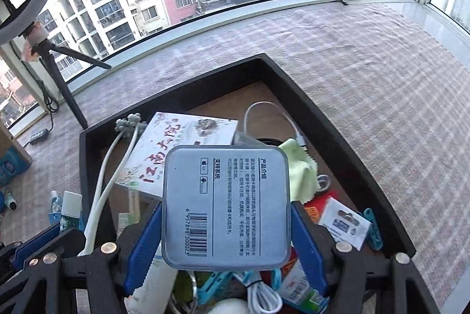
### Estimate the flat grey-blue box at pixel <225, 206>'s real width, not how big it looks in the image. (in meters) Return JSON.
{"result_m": 0.068}

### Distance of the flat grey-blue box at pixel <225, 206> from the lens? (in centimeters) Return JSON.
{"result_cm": 10.9}

